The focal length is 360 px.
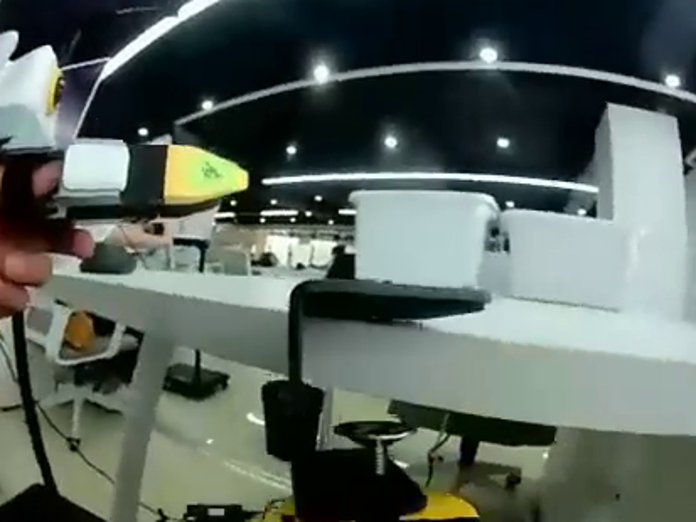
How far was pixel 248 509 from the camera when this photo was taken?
37.99 inches

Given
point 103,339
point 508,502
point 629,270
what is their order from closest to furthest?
point 629,270, point 508,502, point 103,339

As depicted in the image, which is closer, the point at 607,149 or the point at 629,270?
the point at 629,270

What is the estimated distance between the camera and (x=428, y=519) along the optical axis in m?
0.065

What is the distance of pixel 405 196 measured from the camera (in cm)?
99.1

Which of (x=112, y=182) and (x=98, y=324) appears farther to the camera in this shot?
(x=98, y=324)

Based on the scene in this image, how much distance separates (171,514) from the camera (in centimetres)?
84.1

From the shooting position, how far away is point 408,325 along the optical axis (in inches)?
4.24

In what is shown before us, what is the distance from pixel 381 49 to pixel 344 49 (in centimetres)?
35.2

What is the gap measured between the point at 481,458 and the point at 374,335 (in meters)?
1.559

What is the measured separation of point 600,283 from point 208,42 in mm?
3718

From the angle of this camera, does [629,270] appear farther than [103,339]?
No

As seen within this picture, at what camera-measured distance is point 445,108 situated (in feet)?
12.425

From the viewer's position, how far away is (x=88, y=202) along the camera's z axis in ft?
0.421

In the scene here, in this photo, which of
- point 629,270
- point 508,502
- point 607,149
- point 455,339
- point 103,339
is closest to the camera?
point 455,339

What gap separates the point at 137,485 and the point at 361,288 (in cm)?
75.1

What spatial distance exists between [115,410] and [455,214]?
5.733 ft

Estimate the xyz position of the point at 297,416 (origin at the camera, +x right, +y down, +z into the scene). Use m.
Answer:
(-0.012, 0.034, 0.072)

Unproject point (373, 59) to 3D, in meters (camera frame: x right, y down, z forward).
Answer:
(0.198, -1.983, 3.077)

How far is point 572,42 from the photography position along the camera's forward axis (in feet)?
7.030

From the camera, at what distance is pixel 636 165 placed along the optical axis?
87.78 inches

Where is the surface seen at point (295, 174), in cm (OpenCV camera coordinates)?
(-84.9, -140.8, 559.4)

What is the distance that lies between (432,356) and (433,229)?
0.894 m
